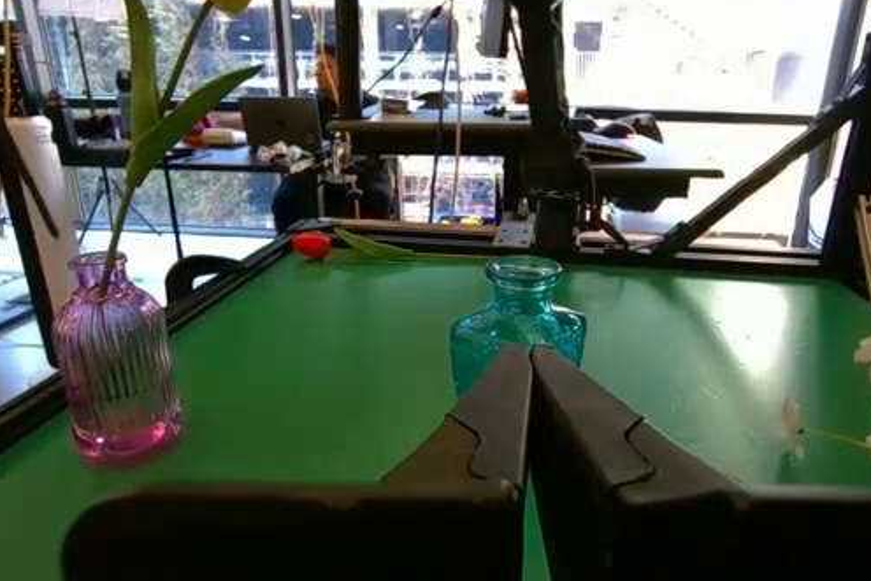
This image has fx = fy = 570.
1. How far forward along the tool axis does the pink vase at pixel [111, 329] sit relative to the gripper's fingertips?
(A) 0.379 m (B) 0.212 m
(B)
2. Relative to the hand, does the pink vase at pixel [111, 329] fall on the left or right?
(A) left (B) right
(A)
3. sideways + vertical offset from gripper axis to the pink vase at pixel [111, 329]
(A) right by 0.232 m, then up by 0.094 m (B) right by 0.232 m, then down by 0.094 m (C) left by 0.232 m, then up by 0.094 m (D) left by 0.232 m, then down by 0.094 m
(D)
